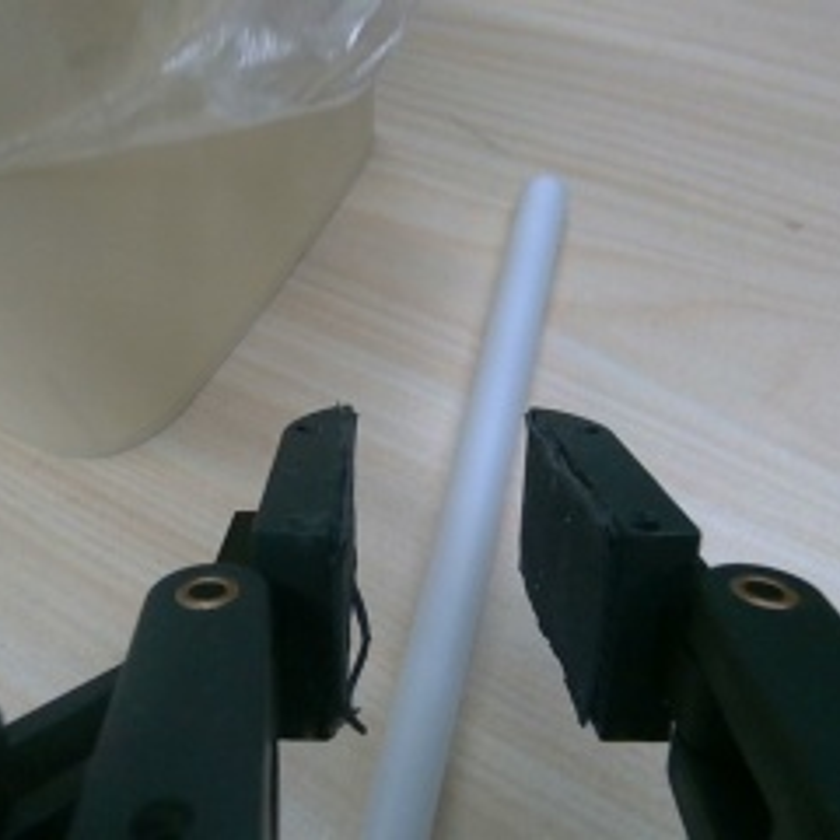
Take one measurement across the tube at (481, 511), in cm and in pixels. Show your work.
Real size ≈ 1.3 cm
Endpoints: (445, 503), (503, 517)
Size in the image = √((503 - 445)² + (517 - 503)²) = 60 px
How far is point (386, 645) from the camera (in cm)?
15.1
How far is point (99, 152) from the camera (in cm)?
11.2
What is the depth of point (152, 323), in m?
0.152
